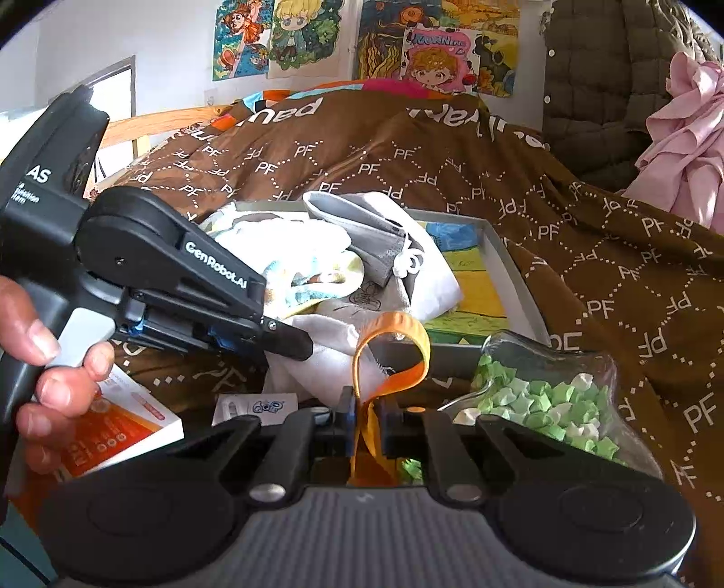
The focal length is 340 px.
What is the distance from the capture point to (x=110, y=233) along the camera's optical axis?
0.323ft

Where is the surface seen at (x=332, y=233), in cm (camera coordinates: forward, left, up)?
(23.9, 2.6, 5.9)

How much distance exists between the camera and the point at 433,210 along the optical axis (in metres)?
0.47

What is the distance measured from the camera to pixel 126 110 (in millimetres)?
1062

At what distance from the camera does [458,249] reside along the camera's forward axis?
40.4 cm

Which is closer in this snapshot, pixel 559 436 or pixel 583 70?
pixel 559 436

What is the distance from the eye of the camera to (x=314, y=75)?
93.2cm

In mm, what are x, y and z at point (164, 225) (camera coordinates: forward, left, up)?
(112, 81, 35)

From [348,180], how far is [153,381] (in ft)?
1.38

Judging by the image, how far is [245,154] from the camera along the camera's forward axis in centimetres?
55.4

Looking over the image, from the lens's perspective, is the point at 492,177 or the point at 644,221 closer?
the point at 644,221

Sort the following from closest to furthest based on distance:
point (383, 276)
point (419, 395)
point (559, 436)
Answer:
point (559, 436) → point (419, 395) → point (383, 276)

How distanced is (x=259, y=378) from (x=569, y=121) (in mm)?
823

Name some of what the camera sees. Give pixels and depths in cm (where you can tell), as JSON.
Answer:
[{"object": "orange fabric strip", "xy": [398, 343]}, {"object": "bedspread", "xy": [634, 271], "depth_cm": 30.2}, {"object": "tray", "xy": [520, 281], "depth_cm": 29.8}]

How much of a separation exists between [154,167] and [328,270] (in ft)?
1.58

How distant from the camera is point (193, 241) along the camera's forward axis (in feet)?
0.41

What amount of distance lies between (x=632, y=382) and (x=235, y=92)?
1393 millimetres

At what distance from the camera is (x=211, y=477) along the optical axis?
5.5 cm
